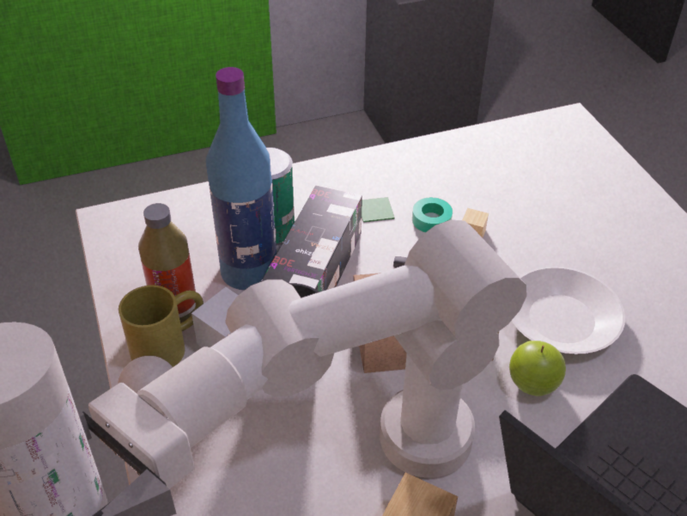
The box near [319, 240] is at a depth of 1068 millimeters.
The tile near [377, 210] sits 1214 millimeters from the camera.
Going straight from the tile near [377, 210] to the bottle near [167, 256] covers 353 millimeters.
The Euclidean distance from point [452, 80] to the box near [319, 240] measures 1480 millimeters.
Point [98, 454] and point [319, 222] are 956 millimeters apart.
From where the picture was taken, the bottle near [167, 256] is about 977 millimeters away.
The direct distance between point [227, 301] and point [19, 503] works out to 429 millimeters.
The camera is separated from point [237, 386] by 759 millimeters.
